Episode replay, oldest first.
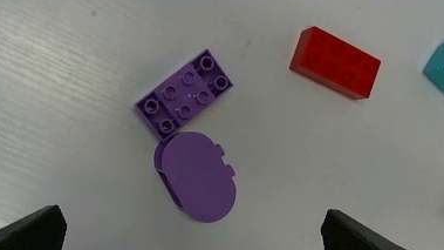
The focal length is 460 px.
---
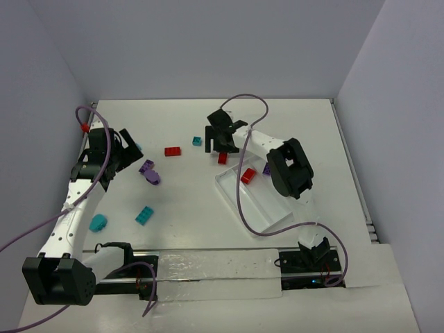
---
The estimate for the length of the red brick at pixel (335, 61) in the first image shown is 6.7 centimetres.
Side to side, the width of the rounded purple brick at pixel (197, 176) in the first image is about 4.1 centimetres.
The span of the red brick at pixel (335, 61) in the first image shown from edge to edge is 3.5 centimetres.
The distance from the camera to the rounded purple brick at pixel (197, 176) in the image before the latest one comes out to 29.9 centimetres.
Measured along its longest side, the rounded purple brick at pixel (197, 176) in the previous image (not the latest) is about 6.5 centimetres.
